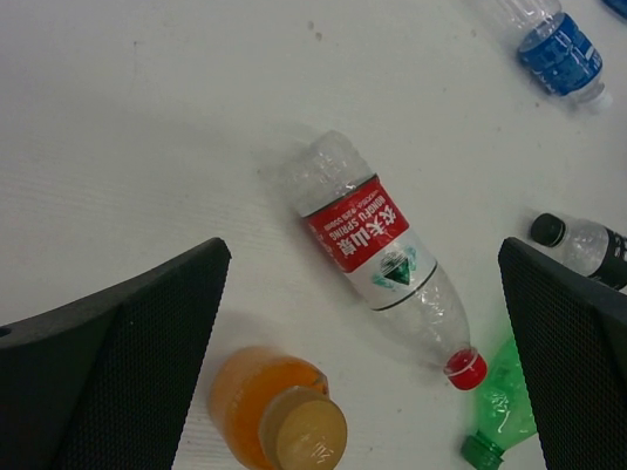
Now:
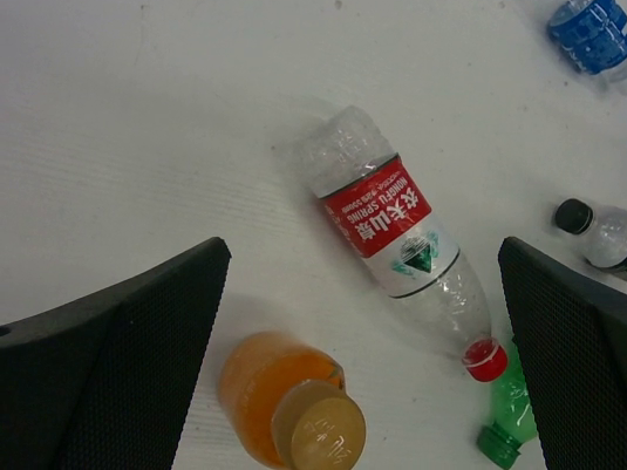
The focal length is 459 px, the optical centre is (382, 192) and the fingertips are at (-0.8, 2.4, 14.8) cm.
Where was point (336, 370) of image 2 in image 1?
[320, 378]
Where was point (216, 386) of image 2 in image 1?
[206, 400]
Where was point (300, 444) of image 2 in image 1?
[285, 444]
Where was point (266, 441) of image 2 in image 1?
[254, 446]
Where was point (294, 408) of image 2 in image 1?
[280, 412]
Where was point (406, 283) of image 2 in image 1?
[386, 295]
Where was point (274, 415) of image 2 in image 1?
[262, 420]
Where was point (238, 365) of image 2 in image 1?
[227, 376]
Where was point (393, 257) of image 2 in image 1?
[373, 271]
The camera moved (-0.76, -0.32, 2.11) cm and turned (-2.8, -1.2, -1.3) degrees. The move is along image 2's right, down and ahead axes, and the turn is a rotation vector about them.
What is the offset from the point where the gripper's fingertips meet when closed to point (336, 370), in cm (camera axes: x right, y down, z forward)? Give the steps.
Same point in image 1: (320, 378)
Lens distortion: small
Without the rotation = (320, 378) rotated by (2.8, 1.2, 1.3) degrees = (327, 351)
Parallax in y = 351 − 370 = -19 px
Pixels from centre = 351 − 192 = 159 px
Depth = (focal length × move down − pixels from centre × move ahead) ÷ parallax = (459 × (-0.32) − 159 × 2.11) ÷ (-19) = (-146.88 − 335.49) ÷ (-19) = -482.37 ÷ (-19) = 25.4 cm
Right of the camera ≈ -2.5 cm
Down from the camera ≈ 10.0 cm
Offset = (right, down, depth) − fingertips = (-2.5, 10.0, 25.4) − (-0.8, 2.4, 14.8) = (-1.7, 7.6, 10.6) cm
If I closed now, would that point be between the fingertips? no
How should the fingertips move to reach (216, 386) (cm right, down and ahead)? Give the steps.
Same point in image 1: (206, 400)
Lens distortion: small
Without the rotation = (206, 400) rotated by (2.8, 1.2, 1.3) degrees = (216, 368)
Parallax in y = 368 − 386 = -18 px
Pixels from centre = 368 − 192 = 176 px
Depth = (focal length × move down − pixels from centre × move ahead) ÷ parallax = (459 × (-0.32) − 176 × 2.11) ÷ (-18) = (-146.88 − 371.36) ÷ (-18) = -518.24 ÷ (-18) = 28.8 cm
Right of the camera ≈ -10.6 cm
Down from the camera ≈ 12.3 cm
Offset = (right, down, depth) − fingertips = (-10.6, 12.3, 28.8) − (-0.8, 2.4, 14.8) = (-9.8, 9.9, 14.0) cm
If I closed now, would that point be between the fingertips? no
